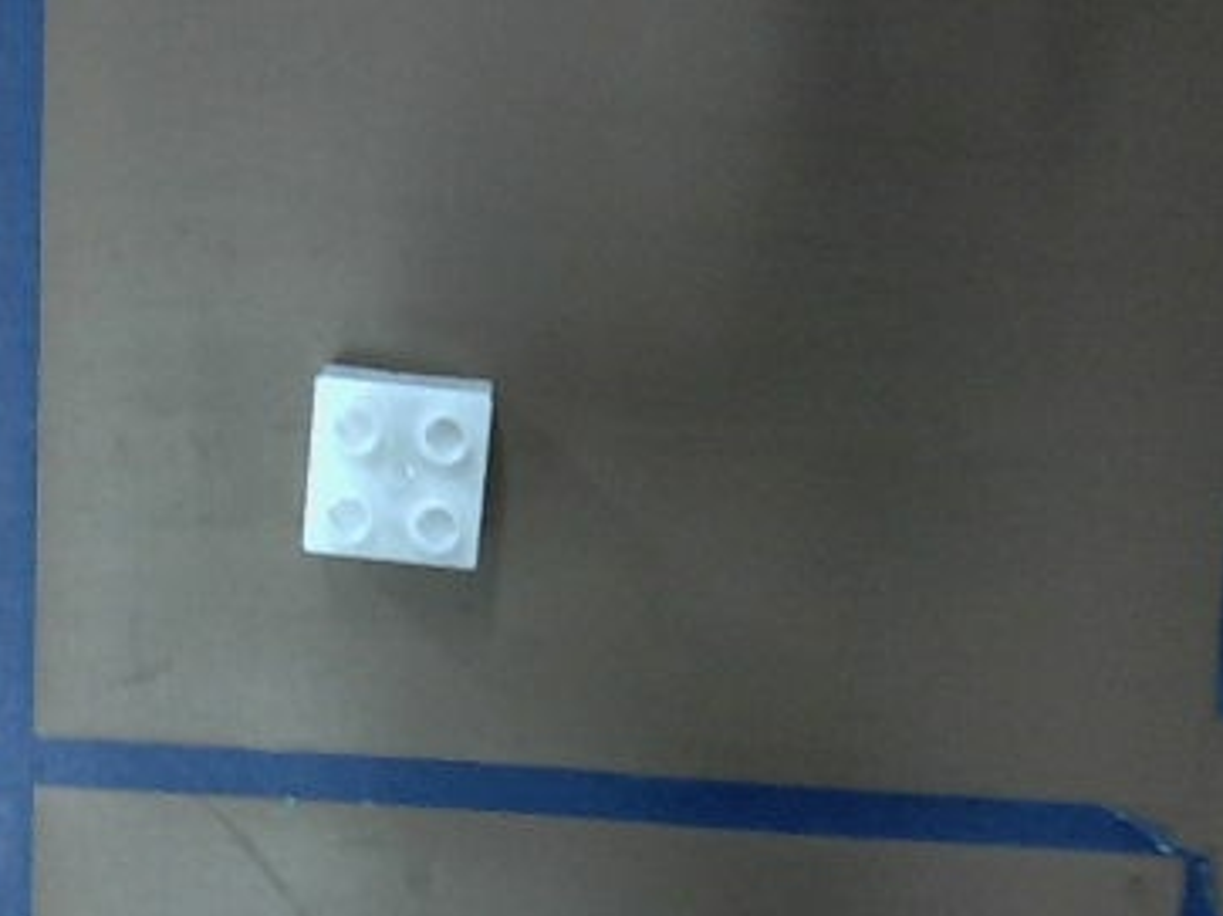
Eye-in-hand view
Q1. More than 2 cm wide: is that true of the block @ (403, 468)? (Y/N)
A1. Y

